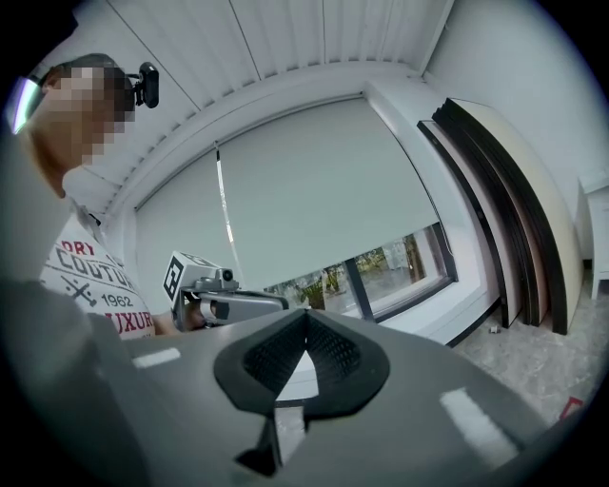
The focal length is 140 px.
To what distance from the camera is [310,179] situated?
1125mm

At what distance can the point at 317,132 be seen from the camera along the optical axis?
3.835ft

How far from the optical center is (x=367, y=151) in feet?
3.637

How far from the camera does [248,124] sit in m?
1.213

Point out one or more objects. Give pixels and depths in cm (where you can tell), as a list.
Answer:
- blind (314, 200): 110.4 cm
- thin bead chain (224, 205)

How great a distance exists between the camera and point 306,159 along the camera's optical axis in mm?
1147

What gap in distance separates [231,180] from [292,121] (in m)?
0.858

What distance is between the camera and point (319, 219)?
42.75 inches

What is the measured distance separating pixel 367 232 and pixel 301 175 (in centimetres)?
71.1

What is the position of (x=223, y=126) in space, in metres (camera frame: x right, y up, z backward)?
(-0.907, 1.220, -1.144)

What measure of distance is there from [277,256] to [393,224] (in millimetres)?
948

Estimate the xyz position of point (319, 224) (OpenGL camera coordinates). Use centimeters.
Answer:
(8.1, 12.9, -108.2)

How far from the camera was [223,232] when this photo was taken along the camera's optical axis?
1146 millimetres

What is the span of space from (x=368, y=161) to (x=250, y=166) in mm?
1062

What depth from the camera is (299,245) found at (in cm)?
108.0
